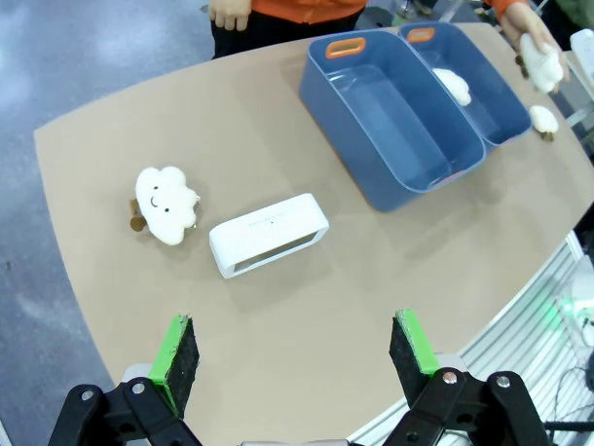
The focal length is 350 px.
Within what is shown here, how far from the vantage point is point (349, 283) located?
465 mm

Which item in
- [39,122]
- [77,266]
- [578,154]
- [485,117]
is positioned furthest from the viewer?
[39,122]

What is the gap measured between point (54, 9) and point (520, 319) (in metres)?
2.791

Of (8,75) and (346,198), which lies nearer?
(346,198)

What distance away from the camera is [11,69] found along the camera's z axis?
4.559 ft

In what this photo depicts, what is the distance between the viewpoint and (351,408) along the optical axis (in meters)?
0.408

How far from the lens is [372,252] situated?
489 mm

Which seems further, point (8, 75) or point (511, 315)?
point (8, 75)

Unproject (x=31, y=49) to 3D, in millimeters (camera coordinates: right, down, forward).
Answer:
(-1548, -1026, 1460)

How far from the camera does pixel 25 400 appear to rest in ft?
3.232

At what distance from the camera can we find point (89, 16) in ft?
5.295

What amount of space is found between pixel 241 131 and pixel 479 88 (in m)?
0.512

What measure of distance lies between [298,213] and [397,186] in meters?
0.134

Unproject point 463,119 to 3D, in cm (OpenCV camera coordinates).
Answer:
(26.6, -16.7, 50.7)

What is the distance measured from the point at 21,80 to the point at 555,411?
2622mm

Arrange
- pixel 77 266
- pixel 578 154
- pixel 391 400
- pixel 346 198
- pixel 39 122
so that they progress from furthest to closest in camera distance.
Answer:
pixel 39 122 → pixel 578 154 → pixel 346 198 → pixel 391 400 → pixel 77 266

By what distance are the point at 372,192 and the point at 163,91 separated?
13.94 inches

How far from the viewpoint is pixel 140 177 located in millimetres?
409

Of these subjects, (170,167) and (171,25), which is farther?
(171,25)

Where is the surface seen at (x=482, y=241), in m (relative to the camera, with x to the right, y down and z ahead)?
(0.316, 0.031, 0.546)

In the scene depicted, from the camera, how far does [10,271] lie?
44.57 inches

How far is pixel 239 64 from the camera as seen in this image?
54.7 centimetres

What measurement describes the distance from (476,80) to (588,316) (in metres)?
0.693
